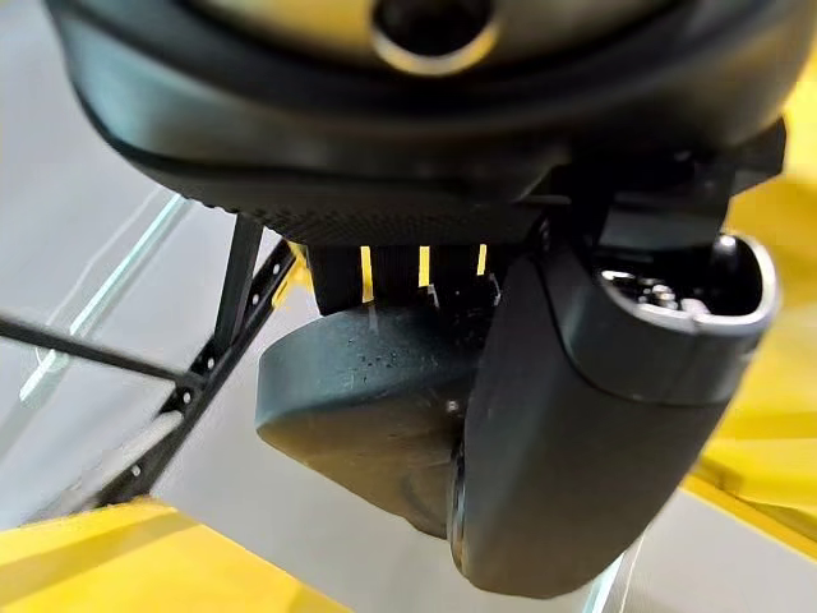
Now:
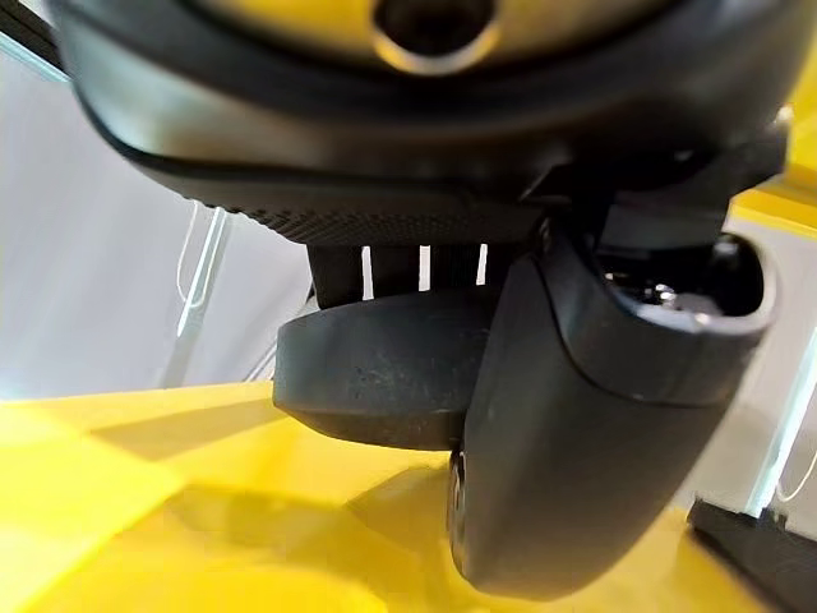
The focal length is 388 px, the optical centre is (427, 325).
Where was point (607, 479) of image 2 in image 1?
on the gripper
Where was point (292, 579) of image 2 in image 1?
out of view
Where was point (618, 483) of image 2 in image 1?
on the gripper
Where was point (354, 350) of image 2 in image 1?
moved
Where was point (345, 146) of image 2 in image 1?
on the gripper
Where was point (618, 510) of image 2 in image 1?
on the gripper
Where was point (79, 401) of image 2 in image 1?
out of view
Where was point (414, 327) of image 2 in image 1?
moved
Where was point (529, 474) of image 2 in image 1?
on the gripper
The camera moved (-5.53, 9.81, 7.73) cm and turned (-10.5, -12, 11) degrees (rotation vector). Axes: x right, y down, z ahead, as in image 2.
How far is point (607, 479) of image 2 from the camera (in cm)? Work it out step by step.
Same point in image 1: it moves with the camera, so can't triangulate
Depth by eye ≈ 6.1 cm
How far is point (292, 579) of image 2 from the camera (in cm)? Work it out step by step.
Same point in image 1: out of view, so can't triangulate
Depth by eye ≈ 11.6 cm
